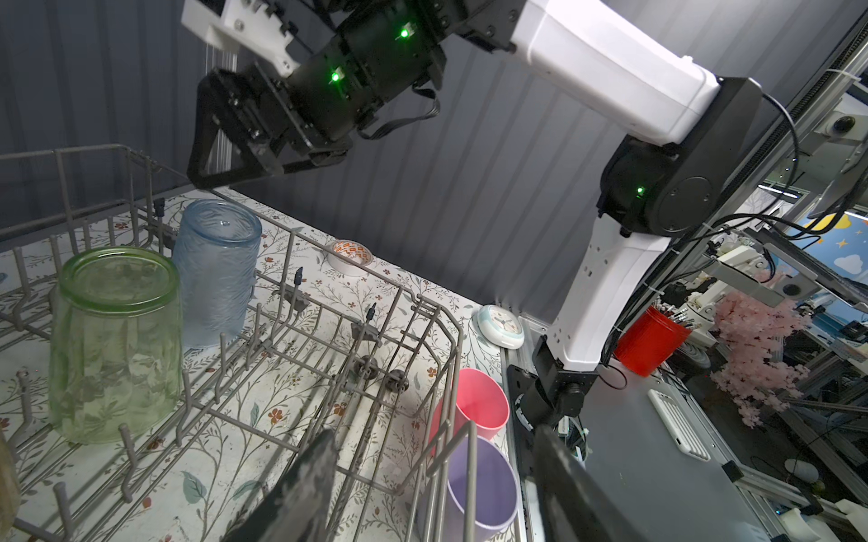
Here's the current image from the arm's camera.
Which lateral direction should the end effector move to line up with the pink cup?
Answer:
right
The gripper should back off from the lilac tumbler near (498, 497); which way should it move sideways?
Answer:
left
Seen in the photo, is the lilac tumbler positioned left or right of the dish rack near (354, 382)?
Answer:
right
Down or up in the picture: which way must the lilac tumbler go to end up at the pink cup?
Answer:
up
